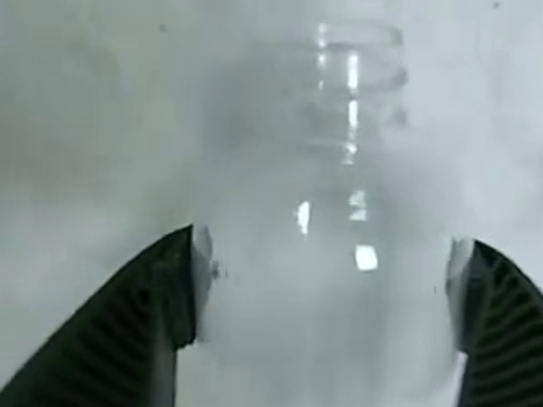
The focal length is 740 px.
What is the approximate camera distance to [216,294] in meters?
0.13

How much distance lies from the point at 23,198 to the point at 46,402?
0.05 meters

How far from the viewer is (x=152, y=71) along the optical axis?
4.99 inches

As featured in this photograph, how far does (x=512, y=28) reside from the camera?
118mm

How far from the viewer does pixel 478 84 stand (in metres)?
0.12

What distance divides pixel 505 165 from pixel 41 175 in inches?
3.24

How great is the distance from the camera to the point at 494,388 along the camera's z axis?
0.318ft

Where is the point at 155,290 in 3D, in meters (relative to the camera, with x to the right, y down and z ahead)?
(-0.018, 0.014, 0.119)

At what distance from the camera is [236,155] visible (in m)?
0.13

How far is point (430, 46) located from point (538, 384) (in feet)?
0.18

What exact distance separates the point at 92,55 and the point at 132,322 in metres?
0.05

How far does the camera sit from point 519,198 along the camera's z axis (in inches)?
5.07

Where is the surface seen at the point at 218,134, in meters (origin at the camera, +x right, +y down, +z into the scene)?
(-0.009, -0.012, 0.129)

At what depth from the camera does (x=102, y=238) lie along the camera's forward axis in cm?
14.0
